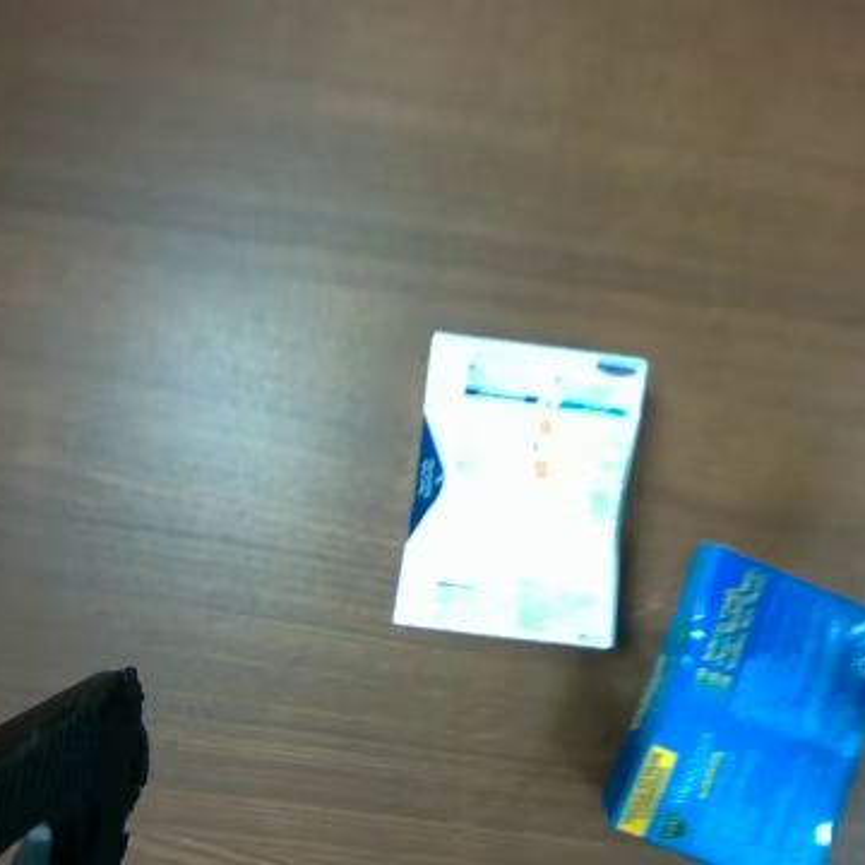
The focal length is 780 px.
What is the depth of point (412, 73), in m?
0.335
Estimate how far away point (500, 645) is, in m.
0.316
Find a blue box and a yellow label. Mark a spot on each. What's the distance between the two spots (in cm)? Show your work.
Blue box: at (741, 755), depth ≈ 28.6 cm
Yellow label: at (659, 758), depth ≈ 28.4 cm
Difference across the image ≈ 3.0 cm
Depth difference = 28.6 - 28.4 = 0.2 cm
Straight-line distance = √(difference across the image² + depth difference²) = √(3.0² + 0.2²) = 3.0 cm
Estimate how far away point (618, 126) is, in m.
0.337
